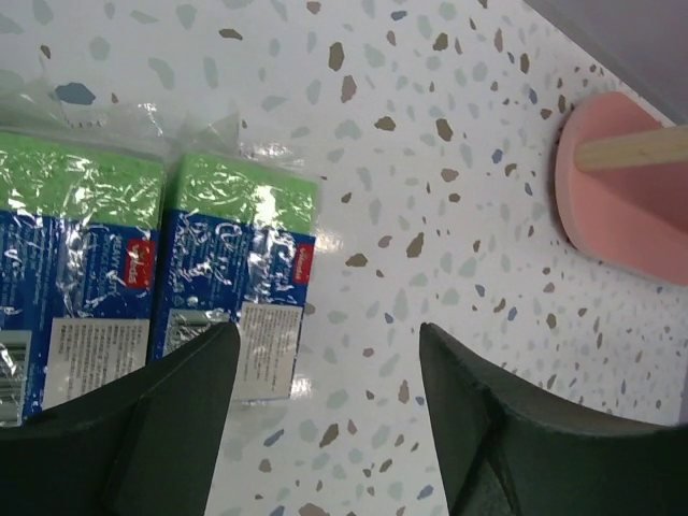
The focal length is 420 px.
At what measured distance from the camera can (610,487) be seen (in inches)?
1.92

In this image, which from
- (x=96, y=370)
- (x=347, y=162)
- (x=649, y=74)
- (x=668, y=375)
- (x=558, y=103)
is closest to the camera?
(x=96, y=370)

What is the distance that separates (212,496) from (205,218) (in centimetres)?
19.1

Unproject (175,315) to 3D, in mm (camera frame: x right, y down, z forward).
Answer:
(-81, 25, 192)

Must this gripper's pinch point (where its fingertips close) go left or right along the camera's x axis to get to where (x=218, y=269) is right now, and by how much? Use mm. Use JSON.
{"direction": "left", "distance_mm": 55}

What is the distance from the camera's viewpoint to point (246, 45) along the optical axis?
26.2 centimetres

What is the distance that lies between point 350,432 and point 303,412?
0.049 metres

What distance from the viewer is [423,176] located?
0.347m

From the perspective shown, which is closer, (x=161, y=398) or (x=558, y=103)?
(x=161, y=398)

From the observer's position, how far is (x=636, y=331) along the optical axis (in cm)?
57.5

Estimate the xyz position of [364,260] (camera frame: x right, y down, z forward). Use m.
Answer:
(0.011, -0.001, 0.323)

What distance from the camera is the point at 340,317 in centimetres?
31.5

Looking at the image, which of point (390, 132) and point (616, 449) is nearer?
point (616, 449)

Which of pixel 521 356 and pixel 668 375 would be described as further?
pixel 668 375

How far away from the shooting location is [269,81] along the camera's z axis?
27.2 centimetres

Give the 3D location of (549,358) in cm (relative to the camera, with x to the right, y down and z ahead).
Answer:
(22.3, 10.9, 46.7)

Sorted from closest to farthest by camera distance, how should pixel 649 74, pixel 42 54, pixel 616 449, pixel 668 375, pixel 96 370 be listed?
1. pixel 616 449
2. pixel 96 370
3. pixel 42 54
4. pixel 649 74
5. pixel 668 375

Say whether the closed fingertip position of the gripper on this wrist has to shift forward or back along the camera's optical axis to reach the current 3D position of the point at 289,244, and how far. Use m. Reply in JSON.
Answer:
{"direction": "forward", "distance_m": 0.072}

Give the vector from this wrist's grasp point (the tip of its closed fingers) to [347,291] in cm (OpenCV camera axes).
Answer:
(0.6, -0.2, 16.8)

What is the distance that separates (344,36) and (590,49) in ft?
1.098

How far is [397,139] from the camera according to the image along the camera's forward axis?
12.99 inches

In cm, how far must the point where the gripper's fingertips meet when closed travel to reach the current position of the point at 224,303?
7.7

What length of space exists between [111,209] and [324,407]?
0.679ft

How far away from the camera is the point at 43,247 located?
6.37 inches

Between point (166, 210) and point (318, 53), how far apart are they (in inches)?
6.50

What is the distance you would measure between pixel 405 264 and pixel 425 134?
108 mm

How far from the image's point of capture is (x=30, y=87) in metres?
0.209
